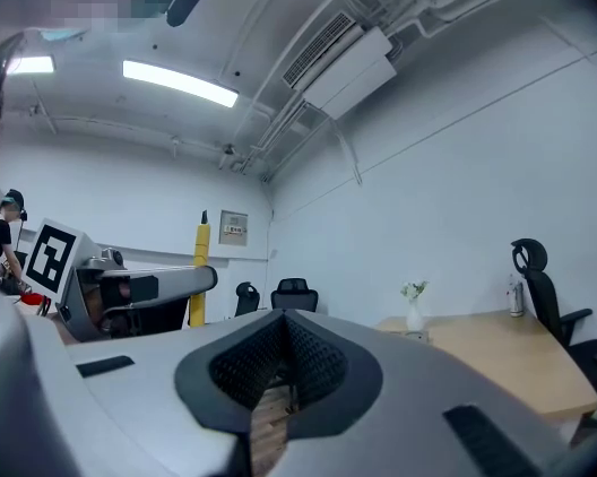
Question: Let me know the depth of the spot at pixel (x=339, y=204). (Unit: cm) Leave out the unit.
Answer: 189.1

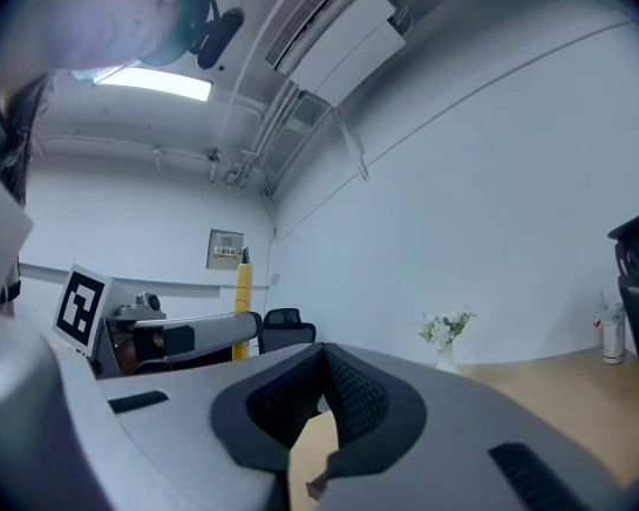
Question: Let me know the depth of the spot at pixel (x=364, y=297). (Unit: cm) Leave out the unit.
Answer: 120.7

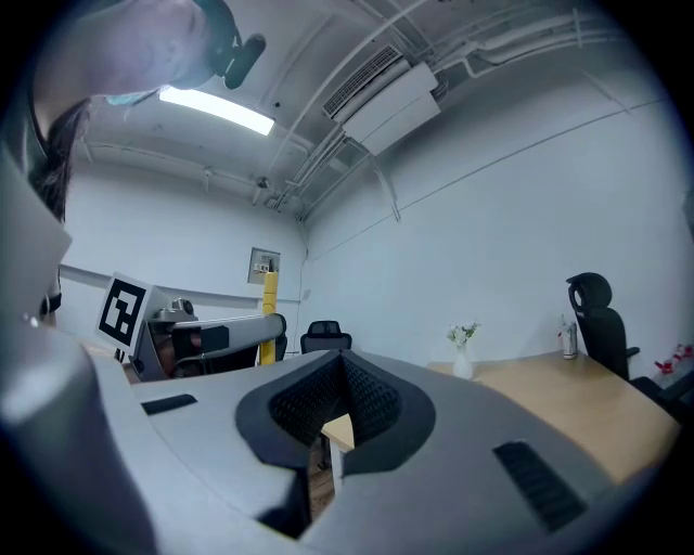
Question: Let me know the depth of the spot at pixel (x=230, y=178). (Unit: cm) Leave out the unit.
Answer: 192.2

